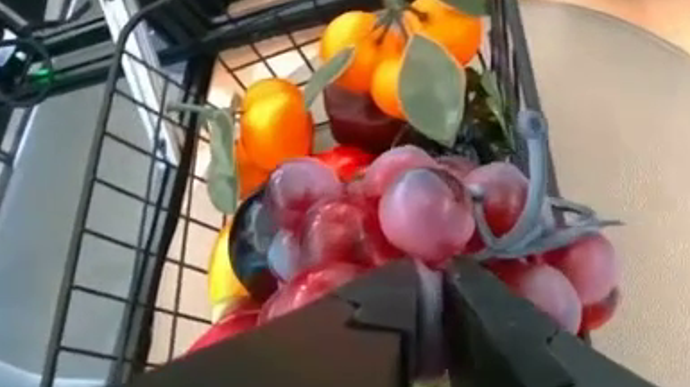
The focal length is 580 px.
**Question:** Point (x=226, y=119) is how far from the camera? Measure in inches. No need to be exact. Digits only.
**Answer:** 13

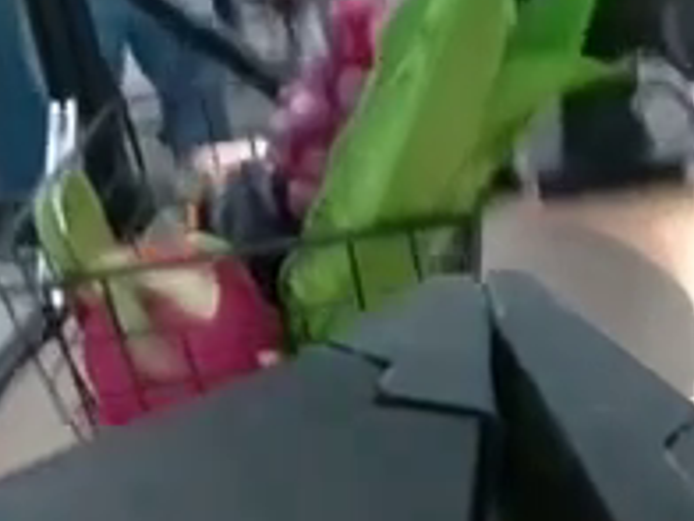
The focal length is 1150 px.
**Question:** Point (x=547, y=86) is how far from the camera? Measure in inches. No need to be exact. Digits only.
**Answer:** 16

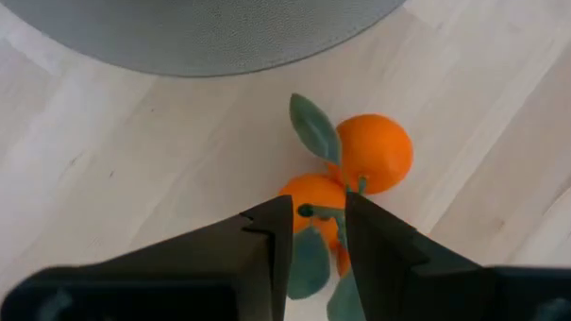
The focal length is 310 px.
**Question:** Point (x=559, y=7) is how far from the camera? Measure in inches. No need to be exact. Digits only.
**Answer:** 7

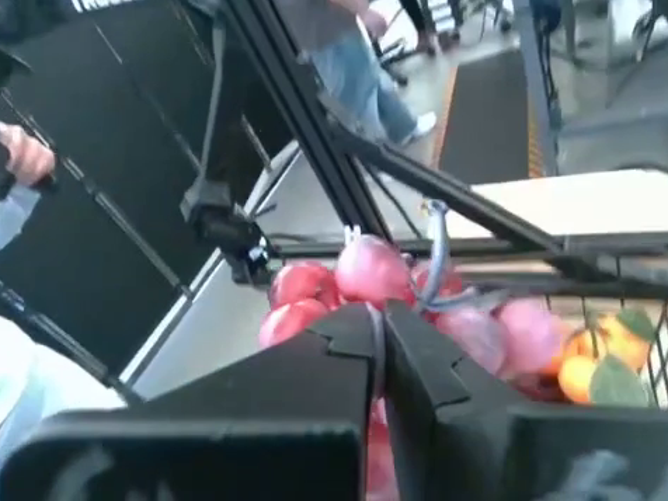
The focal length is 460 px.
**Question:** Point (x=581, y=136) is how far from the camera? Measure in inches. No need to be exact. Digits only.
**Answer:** 58

